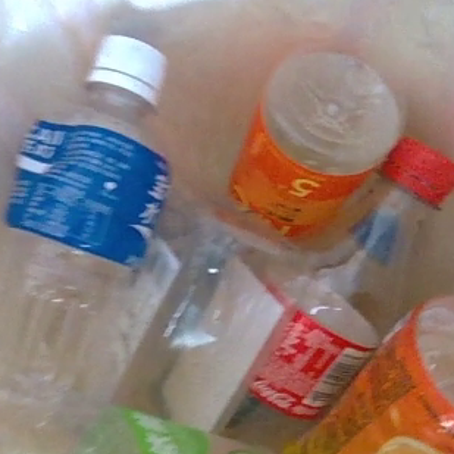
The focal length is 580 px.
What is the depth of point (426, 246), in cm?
25.9
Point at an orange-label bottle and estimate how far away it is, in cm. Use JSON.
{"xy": [296, 197], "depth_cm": 25.7}
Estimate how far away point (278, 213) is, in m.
0.277
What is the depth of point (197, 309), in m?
0.234
